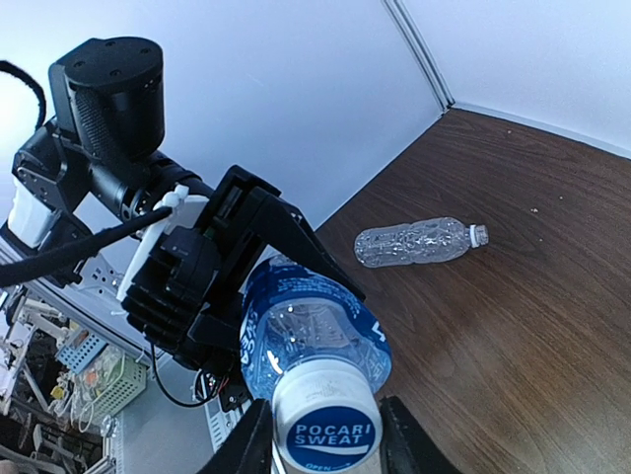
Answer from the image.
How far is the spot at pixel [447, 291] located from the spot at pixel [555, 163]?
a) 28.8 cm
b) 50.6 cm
a)
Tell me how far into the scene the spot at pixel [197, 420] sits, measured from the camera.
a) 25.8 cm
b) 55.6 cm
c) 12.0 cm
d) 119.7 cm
b)
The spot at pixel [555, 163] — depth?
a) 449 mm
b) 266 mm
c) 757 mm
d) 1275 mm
a)
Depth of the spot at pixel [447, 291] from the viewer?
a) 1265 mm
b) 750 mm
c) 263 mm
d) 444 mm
d)
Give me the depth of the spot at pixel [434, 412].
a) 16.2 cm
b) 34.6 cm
b)
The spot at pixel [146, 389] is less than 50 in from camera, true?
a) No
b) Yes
b)
